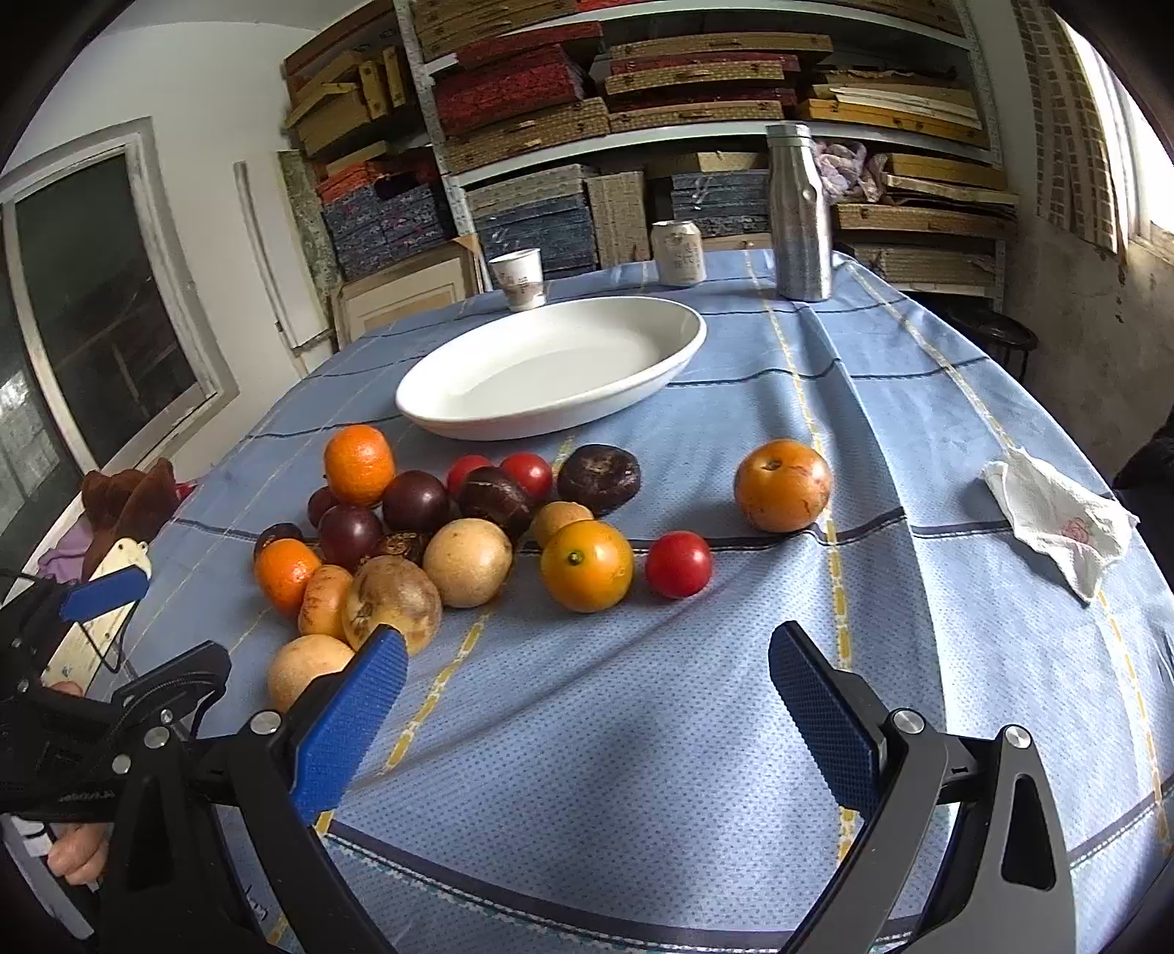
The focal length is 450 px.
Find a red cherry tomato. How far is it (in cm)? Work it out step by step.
Location: (679, 568)
Edge pixels: (678, 531), (678, 598)
Apparent size = 598 − 531 = 67 px
Actual size ≈ 2.6 cm
Depth = focal length × actual size / apparent size = 450 × 2.6 / 67 = 17.5 cm
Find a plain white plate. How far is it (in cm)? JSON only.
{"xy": [560, 365], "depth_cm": 38.3}
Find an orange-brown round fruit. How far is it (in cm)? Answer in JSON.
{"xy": [784, 481], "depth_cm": 17.3}
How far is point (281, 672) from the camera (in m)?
0.138
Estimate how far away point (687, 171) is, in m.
1.110
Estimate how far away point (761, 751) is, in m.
0.116
